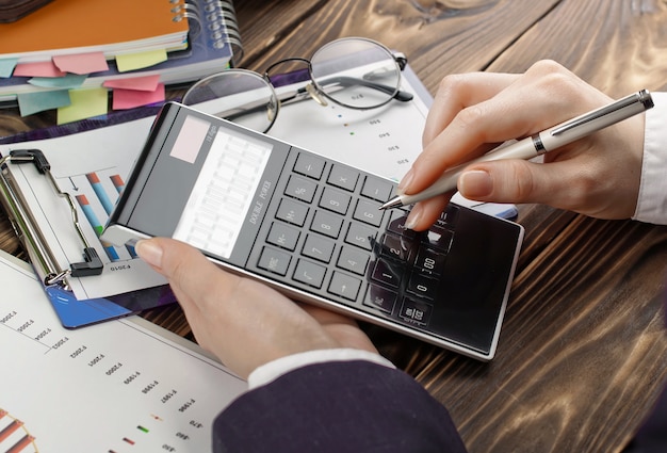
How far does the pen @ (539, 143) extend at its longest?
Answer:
13.4 centimeters.
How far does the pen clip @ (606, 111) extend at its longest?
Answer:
4.7 centimeters.
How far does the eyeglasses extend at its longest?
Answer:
12.3 centimeters.
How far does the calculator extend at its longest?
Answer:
18.9 centimeters.
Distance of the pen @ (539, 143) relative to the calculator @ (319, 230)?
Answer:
11.2 centimeters.
